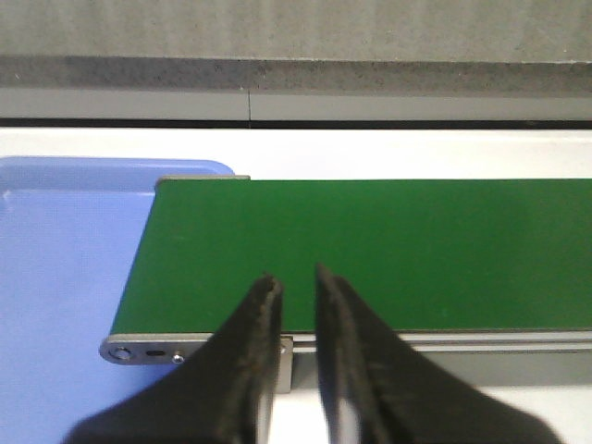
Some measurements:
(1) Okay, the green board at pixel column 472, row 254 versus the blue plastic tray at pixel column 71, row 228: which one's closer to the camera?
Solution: the green board
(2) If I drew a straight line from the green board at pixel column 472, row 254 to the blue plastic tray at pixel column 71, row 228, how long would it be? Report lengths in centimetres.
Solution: 34.9 centimeters
